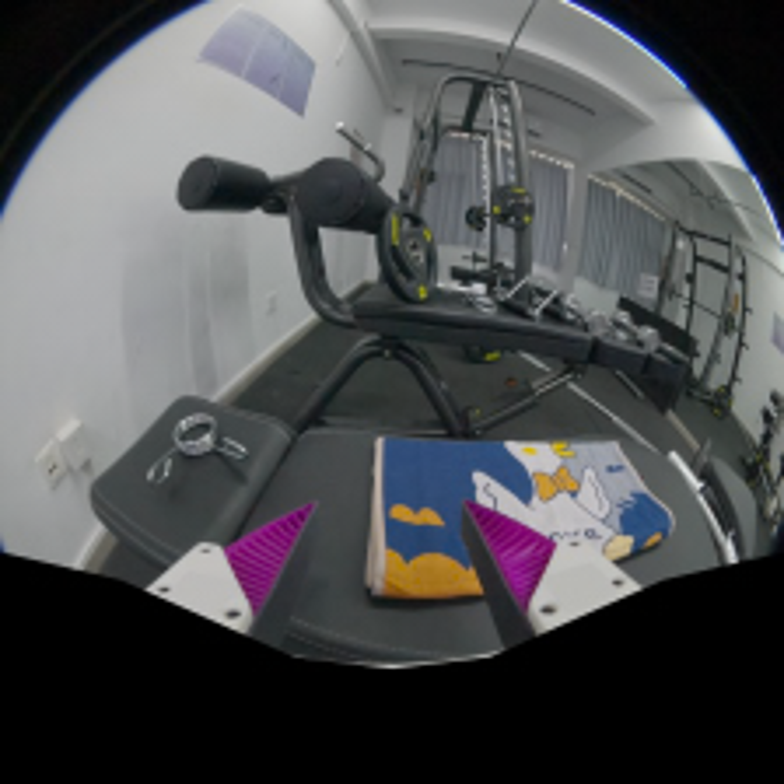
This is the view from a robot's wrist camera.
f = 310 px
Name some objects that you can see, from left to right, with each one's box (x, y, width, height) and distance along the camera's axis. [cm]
1. black weight bench: [91, 396, 630, 266]; 26.2 cm
2. metal spring collar: [147, 413, 101, 70]; 32.4 cm
3. black weight bench: [294, 284, 396, 154]; 70.8 cm
4. blue cartoon towel: [368, 438, 308, 160]; 29.6 cm
5. black weight plate: [378, 206, 60, 98]; 68.5 cm
6. gray curtain: [424, 136, 62, 112]; 359.8 cm
7. black weight plate: [462, 346, 38, 18]; 199.0 cm
8. black weight plate: [466, 206, 20, 25]; 297.4 cm
9. black weight plate: [494, 186, 42, 45]; 162.6 cm
10. gray curtain: [497, 158, 73, 112]; 341.7 cm
11. gray curtain: [581, 182, 84, 119]; 355.9 cm

